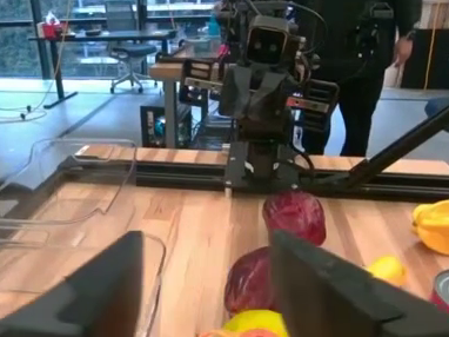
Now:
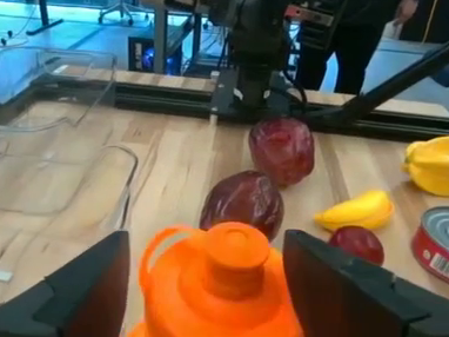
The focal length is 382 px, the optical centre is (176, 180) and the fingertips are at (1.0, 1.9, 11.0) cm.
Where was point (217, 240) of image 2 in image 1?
out of view
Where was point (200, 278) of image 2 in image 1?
out of view
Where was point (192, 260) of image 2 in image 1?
out of view
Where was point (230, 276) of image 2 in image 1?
out of view
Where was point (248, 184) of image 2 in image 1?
[266, 260]
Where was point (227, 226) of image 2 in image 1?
[253, 332]
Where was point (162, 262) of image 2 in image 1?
out of view
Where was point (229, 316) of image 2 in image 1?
out of view
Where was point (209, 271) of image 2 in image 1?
out of view
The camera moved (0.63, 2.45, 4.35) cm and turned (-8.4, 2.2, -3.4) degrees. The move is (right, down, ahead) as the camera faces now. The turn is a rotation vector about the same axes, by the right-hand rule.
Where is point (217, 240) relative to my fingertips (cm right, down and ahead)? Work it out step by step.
In image 1: out of view, so can't triangulate
Depth ≈ 10.0 cm
Right of the camera = (x - centre x) * depth / focal length = (217 - 176) * 10.0 / 382 = 1.1 cm
Down from the camera = (y - centre y) * depth / focal length = (240 - 180) * 10.0 / 382 = 1.6 cm
From the fingertips = (right, down, depth) - fingertips = (1.1, 1.6, 10.0) - (1.0, 1.9, 11.0) = (0.1, -0.3, -1.0) cm
Would closing now pinch that exact spot? yes
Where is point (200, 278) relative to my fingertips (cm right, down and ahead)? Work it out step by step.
In image 1: out of view, so can't triangulate
Depth ≈ 10.0 cm
Right of the camera = (x - centre x) * depth / focal length = (200 - 176) * 10.0 / 382 = 0.6 cm
Down from the camera = (y - centre y) * depth / focal length = (278 - 180) * 10.0 / 382 = 2.6 cm
From the fingertips = (right, down, depth) - fingertips = (0.6, 2.6, 10.0) - (1.0, 1.9, 11.0) = (-0.4, 0.7, -1.0) cm
Would closing now pinch that exact spot? yes
